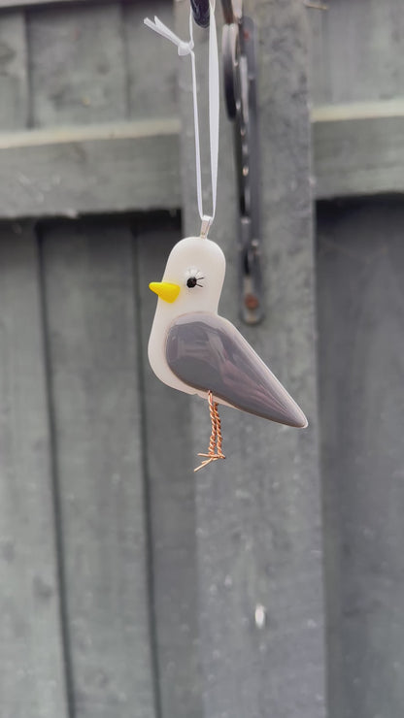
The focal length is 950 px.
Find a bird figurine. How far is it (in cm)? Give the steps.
Location: (211, 343)
Endpoints: (168, 258), (252, 413)
Apparent size = √((252 - 168)² + (413 - 258)²) = 176 px
Actual size ≈ 7.5 cm
Depth = focal length × actual size / apparent size = 950 × 7.5 / 176 = 40.5 cm
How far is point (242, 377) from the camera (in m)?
0.399
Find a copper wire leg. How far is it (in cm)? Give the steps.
Location: (214, 436)
Endpoints: (207, 465), (211, 392)
Apparent size = √((211 - 207)² + (465 - 392)²) = 73 px
Actual size ≈ 3.2 cm
Depth = focal length × actual size / apparent size = 950 × 3.2 / 73 = 41.6 cm
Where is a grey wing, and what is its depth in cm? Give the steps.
Location: (227, 368)
Endpoints: (170, 325), (304, 426)
Apparent size = √((304 - 170)² + (426 - 325)²) = 168 px
Actual size ≈ 7.1 cm
Depth = focal length × actual size / apparent size = 950 × 7.1 / 168 = 40.1 cm
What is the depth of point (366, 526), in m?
0.596
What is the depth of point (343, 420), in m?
0.588
